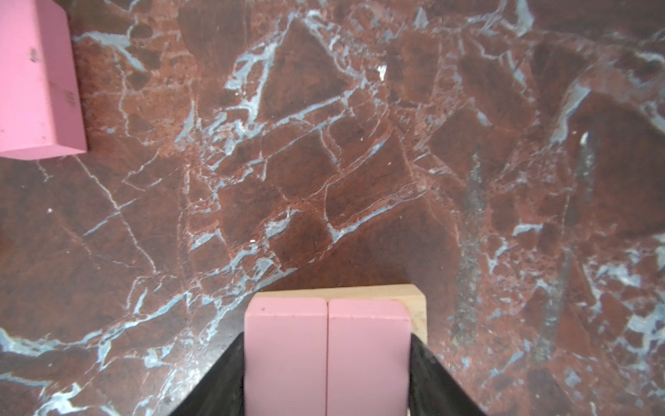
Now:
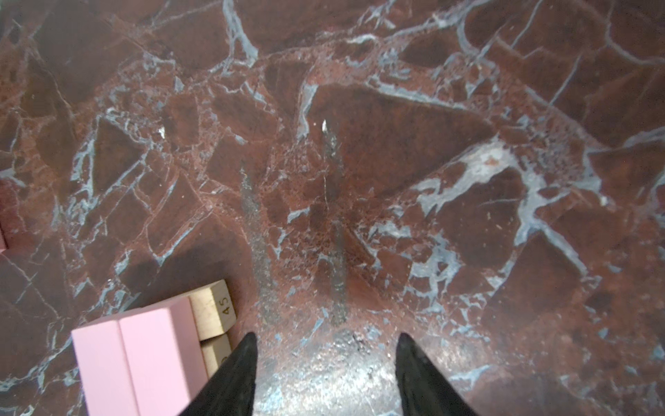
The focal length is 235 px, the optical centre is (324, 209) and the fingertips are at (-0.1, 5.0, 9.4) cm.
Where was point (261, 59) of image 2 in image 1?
[534, 32]
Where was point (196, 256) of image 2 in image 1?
[388, 243]
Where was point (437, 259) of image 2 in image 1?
[657, 317]
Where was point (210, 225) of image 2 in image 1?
[416, 210]
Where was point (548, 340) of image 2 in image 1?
out of view
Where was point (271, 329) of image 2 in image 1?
[459, 351]
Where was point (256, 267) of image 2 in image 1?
[460, 275]
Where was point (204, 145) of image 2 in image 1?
[435, 109]
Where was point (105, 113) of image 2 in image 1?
[304, 14]
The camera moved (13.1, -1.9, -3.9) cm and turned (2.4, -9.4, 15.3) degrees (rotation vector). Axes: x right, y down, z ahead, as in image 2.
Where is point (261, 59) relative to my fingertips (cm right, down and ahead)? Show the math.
Same point in image 1: (534, 32)
Lens distortion: small
With the camera's turn undone = (534, 32) rotated by (-2.4, 9.4, -15.3) degrees = (540, -39)
Shift in x = 540 - 261 = 279 px
Pixels from centre = 540 - 324 = 216 px
Depth = (focal length * move right - pixels from centre * move ahead) / shift = (235 * 13.1 - 216 * (-3.9)) / 279 = (3078.5 - (-842.4)) / 279 = 3920.9 / 279 = 14.1 cm
Right of the camera: about -3.8 cm
Down from the camera: about -8.4 cm
From the fingertips = (right, down, depth) - fingertips = (-3.8, -8.4, 14.1) - (-0.1, 5.0, 9.4) = (-3.7, -13.4, 4.7) cm
Is that point where the fingertips would close? no
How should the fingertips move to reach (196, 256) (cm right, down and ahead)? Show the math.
Same point in image 1: (388, 243)
Lens distortion: small
With the camera's turn undone = (388, 243) rotated by (-2.4, 9.4, -15.3) degrees = (441, 231)
Shift in x = 441 - 196 = 245 px
Pixels from centre = 441 - 324 = 117 px
Depth = (focal length * move right - pixels from centre * move ahead) / shift = (235 * 13.1 - 117 * (-3.9)) / 245 = (3078.5 - (-456.3)) / 245 = 3534.8 / 245 = 14.4 cm
Right of the camera: about -7.8 cm
Down from the camera: about 2.7 cm
From the fingertips = (right, down, depth) - fingertips = (-7.8, 2.7, 14.4) - (-0.1, 5.0, 9.4) = (-7.7, -2.3, 5.0) cm
Is that point where the fingertips would close? no
